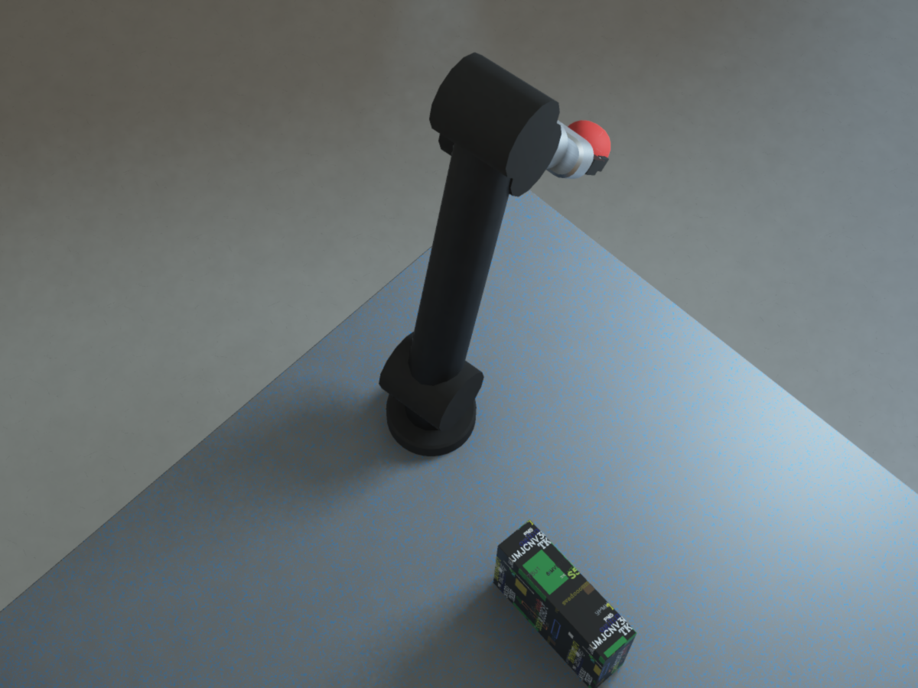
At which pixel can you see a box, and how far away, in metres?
[562,605], 1.848 metres

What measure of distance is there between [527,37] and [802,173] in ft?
2.75

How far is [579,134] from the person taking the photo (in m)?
1.96

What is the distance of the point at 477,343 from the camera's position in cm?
222.2

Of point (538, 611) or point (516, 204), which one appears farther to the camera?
point (516, 204)

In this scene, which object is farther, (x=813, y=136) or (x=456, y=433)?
(x=813, y=136)

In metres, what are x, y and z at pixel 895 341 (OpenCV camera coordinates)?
(1.058, -0.006, 3.294)

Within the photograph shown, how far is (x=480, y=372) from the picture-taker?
2022 mm

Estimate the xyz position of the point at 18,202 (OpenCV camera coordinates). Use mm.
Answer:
(-1115, -357, 3439)

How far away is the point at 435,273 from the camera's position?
1.82 metres

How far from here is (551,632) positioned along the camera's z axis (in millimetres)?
1935

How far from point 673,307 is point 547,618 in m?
0.62

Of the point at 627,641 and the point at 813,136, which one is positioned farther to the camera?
the point at 813,136

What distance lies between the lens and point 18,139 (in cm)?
353.7

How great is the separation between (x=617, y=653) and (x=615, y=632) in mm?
33

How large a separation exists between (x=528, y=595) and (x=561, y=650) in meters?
0.11

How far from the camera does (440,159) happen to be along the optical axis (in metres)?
3.53

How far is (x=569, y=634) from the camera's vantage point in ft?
6.13
